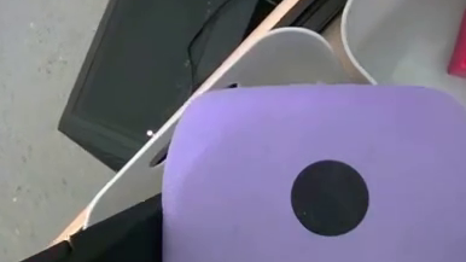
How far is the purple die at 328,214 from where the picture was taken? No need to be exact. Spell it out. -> eighty-six millimetres
